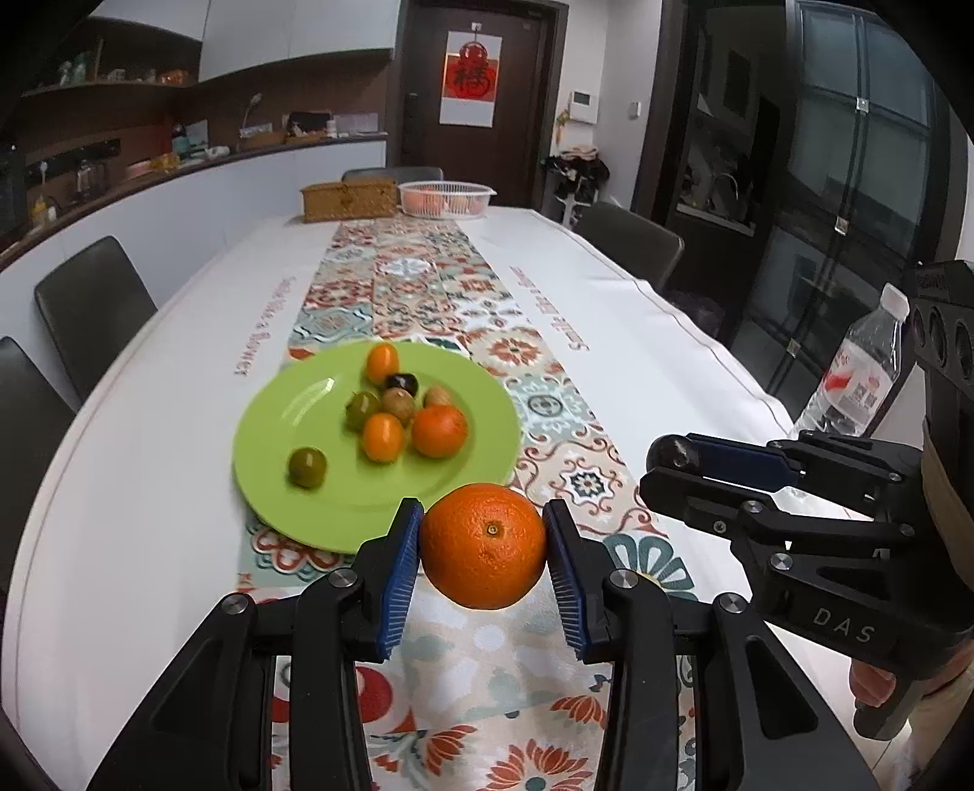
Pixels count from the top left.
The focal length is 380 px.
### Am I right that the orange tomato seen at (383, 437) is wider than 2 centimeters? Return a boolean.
True

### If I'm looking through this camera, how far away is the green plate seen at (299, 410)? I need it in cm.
Around 28.6 centimeters

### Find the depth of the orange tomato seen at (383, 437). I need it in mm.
Around 251 millimeters

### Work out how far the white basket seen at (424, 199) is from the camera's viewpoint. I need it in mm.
Around 832 millimeters

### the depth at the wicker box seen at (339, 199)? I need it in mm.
Around 809 millimeters

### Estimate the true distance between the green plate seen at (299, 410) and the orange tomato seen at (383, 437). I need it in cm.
Around 9.4 centimeters

